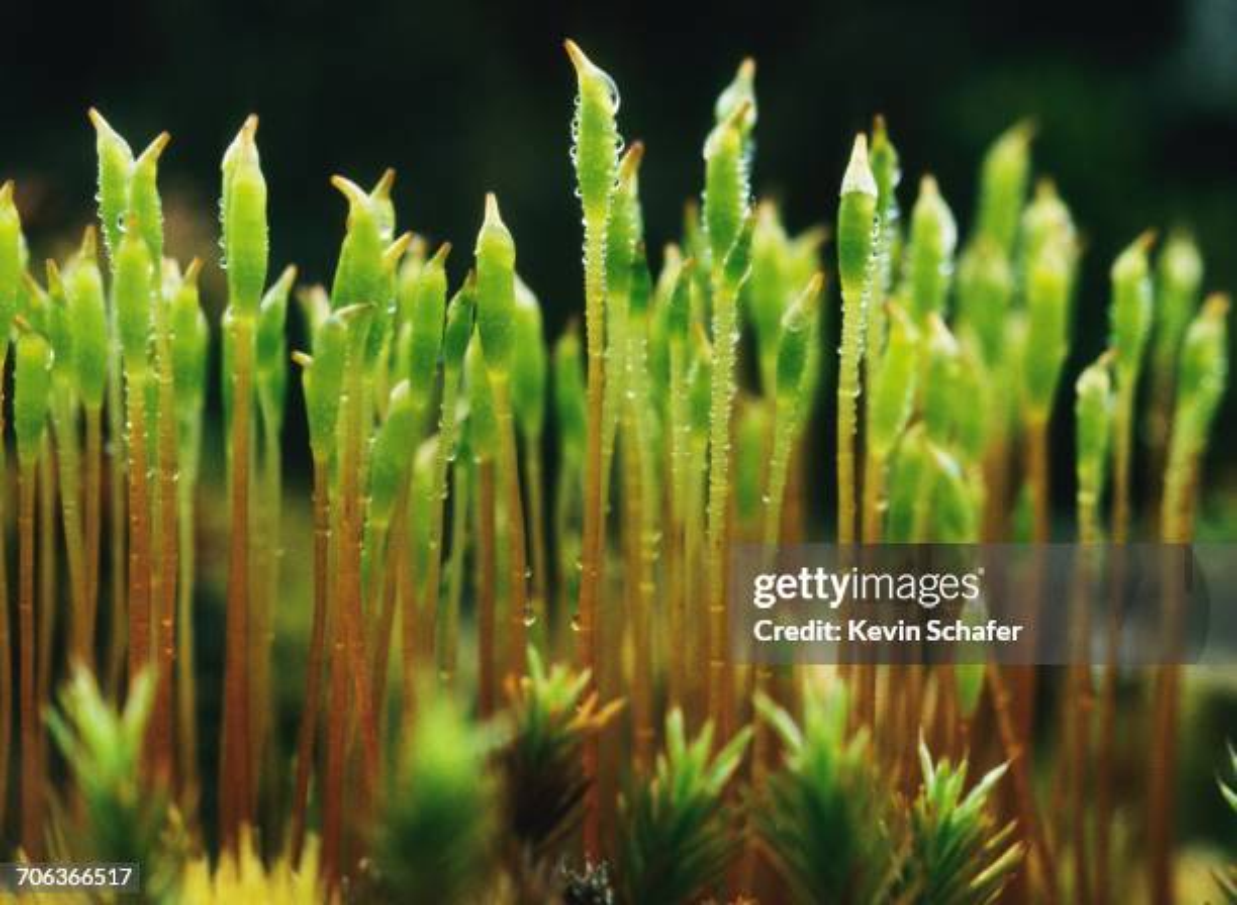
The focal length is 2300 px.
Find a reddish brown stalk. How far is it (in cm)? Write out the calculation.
Location: (595, 542)
Edge pixels: (589, 857), (595, 269)
Apparent size = √((595 - 589)² + (857 - 269)²) = 588 px
Actual size ≈ 1.9 cm
Depth = focal length × actual size / apparent size = 2300 × 1.9 / 588 = 7.4 cm
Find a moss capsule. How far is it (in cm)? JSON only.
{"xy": [245, 221], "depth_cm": 7.2}
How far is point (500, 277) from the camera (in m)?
0.073
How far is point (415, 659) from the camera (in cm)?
8.0
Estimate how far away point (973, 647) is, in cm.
8.1
